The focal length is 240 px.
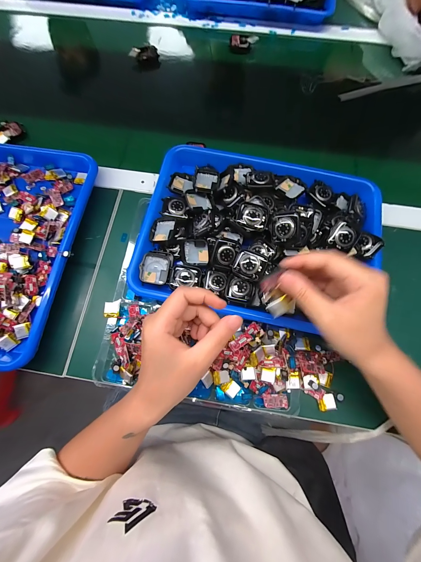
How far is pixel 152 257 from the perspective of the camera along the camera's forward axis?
1.060 feet

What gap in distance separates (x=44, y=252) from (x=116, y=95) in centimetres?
149.8

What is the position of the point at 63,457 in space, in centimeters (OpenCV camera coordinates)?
(-17.3, 20.8, 27.8)

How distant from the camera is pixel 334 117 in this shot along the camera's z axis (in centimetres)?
99.6

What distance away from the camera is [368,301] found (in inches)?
7.90

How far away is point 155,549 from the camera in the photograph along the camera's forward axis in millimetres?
174

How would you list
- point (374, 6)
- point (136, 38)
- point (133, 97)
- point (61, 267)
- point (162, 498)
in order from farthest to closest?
point (133, 97), point (136, 38), point (374, 6), point (61, 267), point (162, 498)

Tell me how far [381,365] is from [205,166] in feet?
1.127

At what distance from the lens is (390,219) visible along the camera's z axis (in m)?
0.429

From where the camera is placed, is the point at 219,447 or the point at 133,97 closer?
the point at 219,447

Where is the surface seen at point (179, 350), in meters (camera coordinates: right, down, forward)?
(-0.027, 0.059, 0.202)

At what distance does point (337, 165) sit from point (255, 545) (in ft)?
4.323

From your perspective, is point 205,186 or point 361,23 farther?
point 361,23

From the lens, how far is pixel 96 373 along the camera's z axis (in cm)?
30.9

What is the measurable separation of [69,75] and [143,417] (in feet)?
5.299

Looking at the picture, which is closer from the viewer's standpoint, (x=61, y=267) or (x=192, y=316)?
(x=192, y=316)

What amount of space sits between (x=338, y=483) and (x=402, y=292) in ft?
1.660

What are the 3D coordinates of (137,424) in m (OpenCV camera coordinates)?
(-0.070, 0.138, 0.226)

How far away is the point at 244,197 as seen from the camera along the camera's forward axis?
0.330 metres

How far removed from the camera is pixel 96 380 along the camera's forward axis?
303mm

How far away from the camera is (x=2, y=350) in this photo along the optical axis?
31.9cm

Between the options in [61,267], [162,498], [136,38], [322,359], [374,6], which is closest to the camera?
[162,498]

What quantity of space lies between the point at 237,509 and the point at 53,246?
390 millimetres
